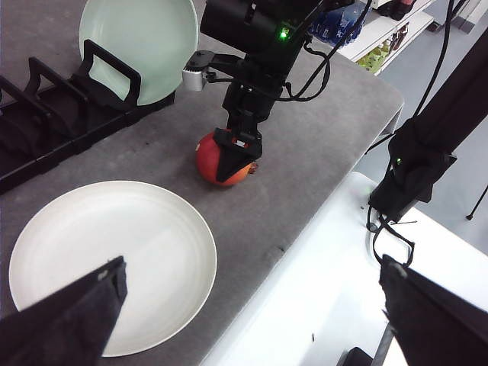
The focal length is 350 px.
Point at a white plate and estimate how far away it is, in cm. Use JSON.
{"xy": [101, 221], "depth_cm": 40.7}
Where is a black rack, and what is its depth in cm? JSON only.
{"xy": [49, 125], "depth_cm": 40.5}
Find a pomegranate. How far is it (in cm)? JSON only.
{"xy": [207, 148], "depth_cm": 46.6}
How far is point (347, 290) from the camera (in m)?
0.45
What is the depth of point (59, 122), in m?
0.46
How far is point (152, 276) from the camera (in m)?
0.39
